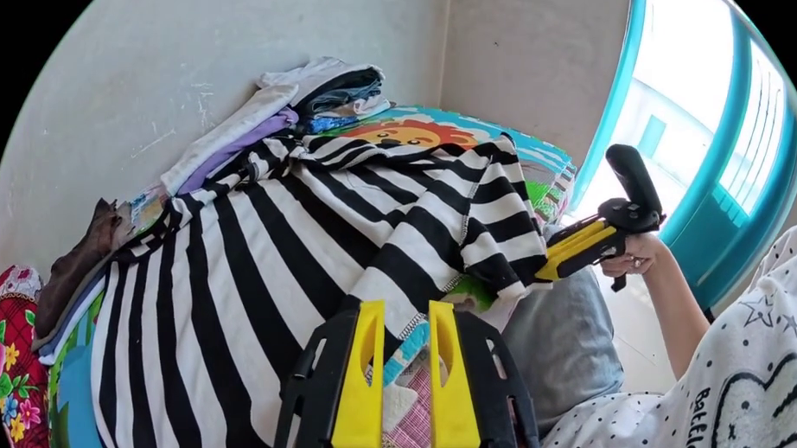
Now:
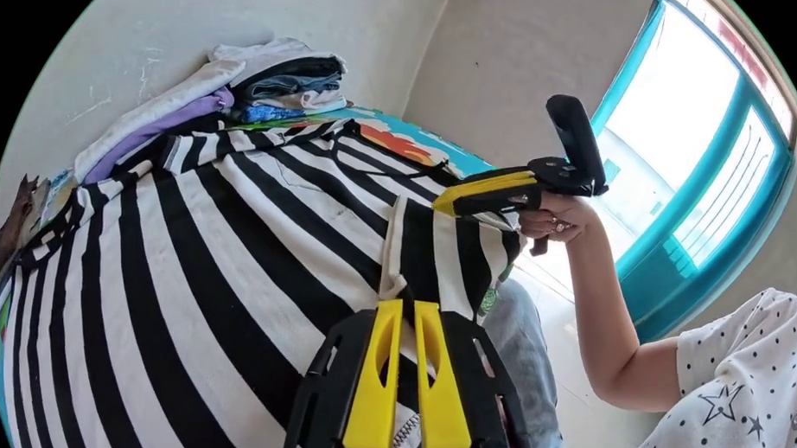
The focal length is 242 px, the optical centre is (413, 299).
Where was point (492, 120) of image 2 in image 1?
[526, 93]
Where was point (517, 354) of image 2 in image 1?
[570, 296]
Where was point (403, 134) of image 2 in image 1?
[446, 122]
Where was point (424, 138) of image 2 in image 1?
[465, 122]
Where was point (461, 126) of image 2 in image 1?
[498, 105]
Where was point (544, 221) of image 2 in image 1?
moved
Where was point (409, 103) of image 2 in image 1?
[444, 92]
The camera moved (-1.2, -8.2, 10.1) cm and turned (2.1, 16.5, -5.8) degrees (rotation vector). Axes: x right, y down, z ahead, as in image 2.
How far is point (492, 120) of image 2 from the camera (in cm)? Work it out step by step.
Same point in image 1: (526, 93)
Lens distortion: too large to triangulate
Estimated depth ≈ 159.7 cm
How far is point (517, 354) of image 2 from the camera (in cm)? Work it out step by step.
Same point in image 1: (570, 296)
Lens distortion: too large to triangulate
Estimated depth ≈ 48.0 cm
